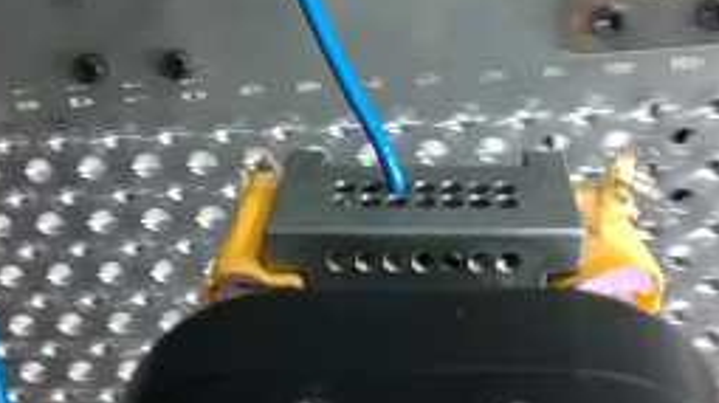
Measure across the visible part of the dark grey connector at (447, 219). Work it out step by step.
Actual size ≈ 4.4 cm
Endpoints: (269, 217), (579, 221)
Size in pixels = sqrt((579 - 269)^2 + (221 - 217)^2) = 310 px
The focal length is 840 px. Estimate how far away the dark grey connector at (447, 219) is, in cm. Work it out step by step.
Distance = focal length * actual size / size in pixels = 840 * 4.4 / 310 = 11.9 cm
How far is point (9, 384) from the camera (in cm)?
32.9
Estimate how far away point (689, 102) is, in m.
0.26
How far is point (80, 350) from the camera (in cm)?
32.0
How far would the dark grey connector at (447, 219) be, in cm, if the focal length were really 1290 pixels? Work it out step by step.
Distance = focal length * actual size / size in pixels = 1290 * 4.4 / 310 = 18.3 cm
